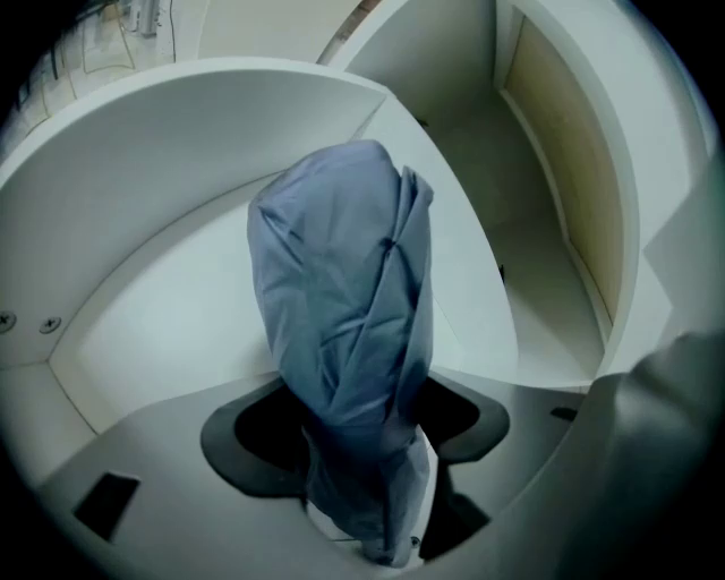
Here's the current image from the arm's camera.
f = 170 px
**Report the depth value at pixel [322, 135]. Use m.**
I'd estimate 0.555 meters.

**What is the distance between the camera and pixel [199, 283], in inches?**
About 10.5 inches.

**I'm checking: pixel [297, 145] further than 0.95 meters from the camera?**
no

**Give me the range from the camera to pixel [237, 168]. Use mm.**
371 millimeters or so.

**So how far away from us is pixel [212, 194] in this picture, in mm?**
Roughly 347 millimeters from the viewpoint.

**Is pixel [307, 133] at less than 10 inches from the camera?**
no

